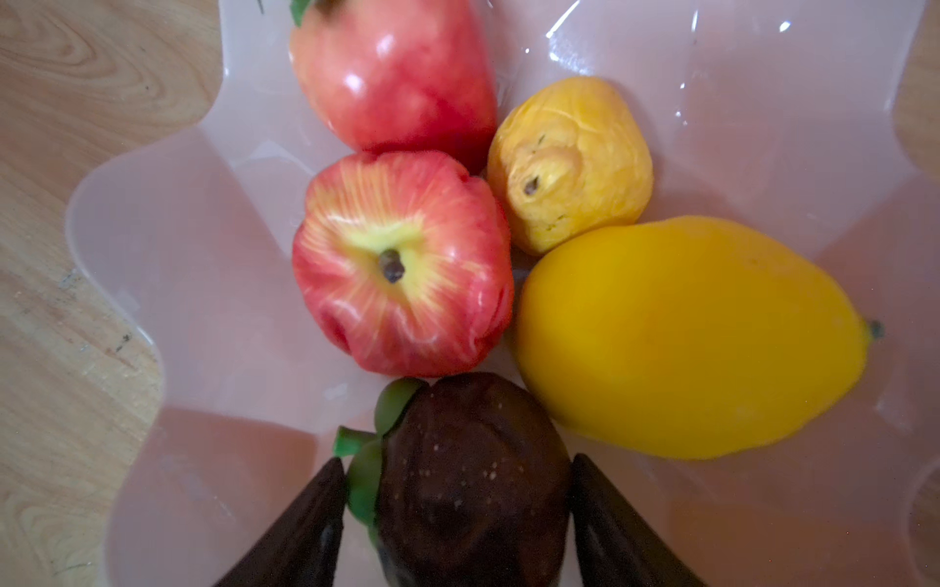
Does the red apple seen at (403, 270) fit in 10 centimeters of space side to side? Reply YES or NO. YES
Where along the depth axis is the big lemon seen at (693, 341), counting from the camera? 7.5 centimeters
